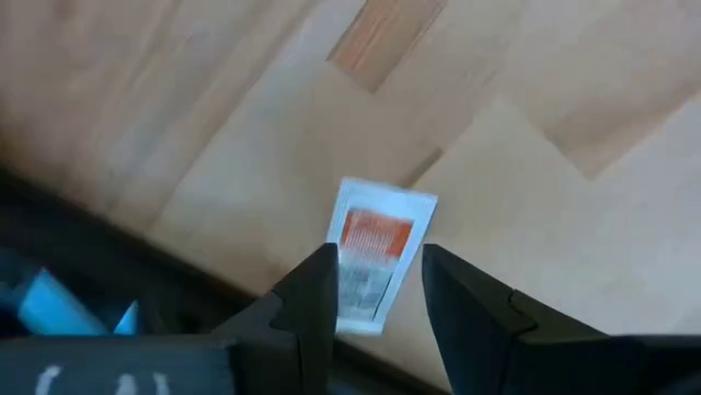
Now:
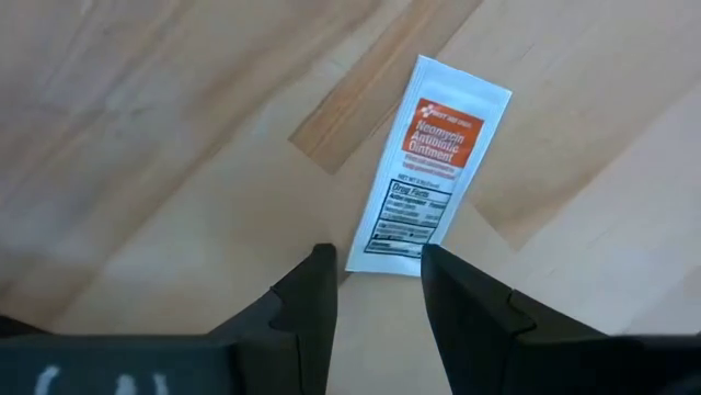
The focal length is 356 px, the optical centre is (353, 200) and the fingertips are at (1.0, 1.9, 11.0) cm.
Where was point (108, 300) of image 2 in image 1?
[186, 215]
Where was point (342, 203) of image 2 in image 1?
[389, 122]
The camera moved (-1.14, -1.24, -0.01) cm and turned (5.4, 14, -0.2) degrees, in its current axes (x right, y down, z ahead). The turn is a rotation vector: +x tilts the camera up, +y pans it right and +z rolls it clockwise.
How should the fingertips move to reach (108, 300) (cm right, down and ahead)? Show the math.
Same point in image 1: (186, 215)
Lens distortion: small
Without the rotation = (186, 215) rotated by (-5.4, -14, 0.2) degrees = (61, 254)
Shift in x = 61 - 108 = -47 px
Pixels from centre = 61 - 353 = -292 px
Depth = (focal length · move right - pixels from centre · move ahead) / shift = (356 · (-1.14) - (-292) · (-0.01)) / (-47) = (-405.84 - 2.92) / (-47) = -408.76 / (-47) = 8.7 cm
Right of the camera = (x - centre x) · depth / focal length = (108 - 353) · 8.7 / 356 = -6.0 cm
Down from the camera = (y - centre y) · depth / focal length = (300 - 200) · 8.7 / 356 = 2.4 cm
Offset = (right, down, depth) - fingertips = (-6.0, 2.4, 8.7) - (1.0, 1.9, 11.0) = (-7.0, 0.5, -2.3) cm
Would closing now pinch that exact spot? no
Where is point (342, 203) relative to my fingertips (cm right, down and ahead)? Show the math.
Same point in image 1: (389, 122)
Lens distortion: small
Without the rotation = (389, 122) rotated by (-5.4, -14, 0.2) degrees = (302, 156)
Shift in y = 156 - 203 = -47 px
Pixels from centre = 156 - 200 = -44 px
Depth = (focal length · move down - pixels from centre · move ahead) / shift = (356 · (-1.24) - (-44) · (-0.01)) / (-47) = (-441.44 - 0.44) / (-47) = -441.88 / (-47) = 9.4 cm
Right of the camera = (x - centre x) · depth / focal length = (342 - 353) · 9.4 / 356 = -0.3 cm
Down from the camera = (y - centre y) · depth / focal length = (203 - 200) · 9.4 / 356 = 0.1 cm
Offset = (right, down, depth) - fingertips = (-0.3, 0.1, 9.4) - (1.0, 1.9, 11.0) = (-1.3, -1.8, -1.6) cm
Would closing now pinch that exact spot? no
